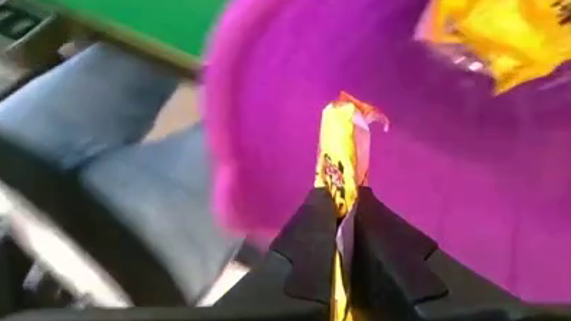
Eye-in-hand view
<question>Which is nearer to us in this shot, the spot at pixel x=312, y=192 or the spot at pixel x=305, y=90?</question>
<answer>It's the spot at pixel x=312, y=192.</answer>
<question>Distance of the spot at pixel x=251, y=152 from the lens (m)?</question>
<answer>Estimated at 0.167 meters.</answer>
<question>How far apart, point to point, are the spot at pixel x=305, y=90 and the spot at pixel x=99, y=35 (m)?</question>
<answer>They're about 0.236 meters apart.</answer>
